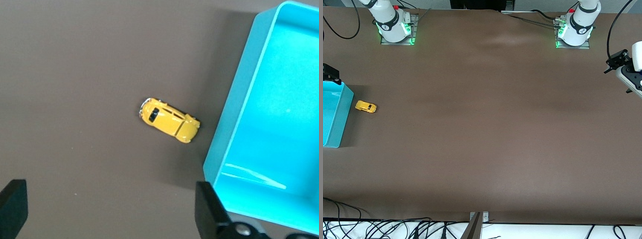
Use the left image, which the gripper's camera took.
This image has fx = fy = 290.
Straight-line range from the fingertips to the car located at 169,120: 33.6 centimetres.
